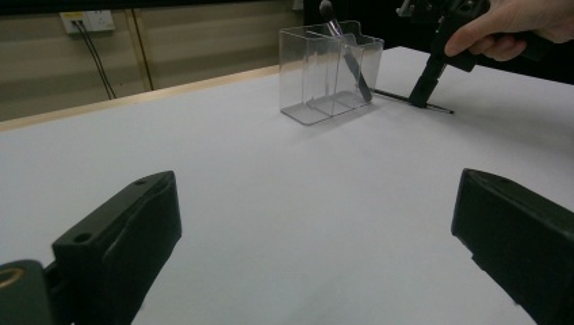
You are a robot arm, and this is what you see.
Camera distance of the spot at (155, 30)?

131.7 centimetres

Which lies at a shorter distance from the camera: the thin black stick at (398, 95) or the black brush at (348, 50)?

the black brush

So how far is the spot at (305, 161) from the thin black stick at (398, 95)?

21.4 centimetres

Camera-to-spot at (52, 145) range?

30.8 centimetres

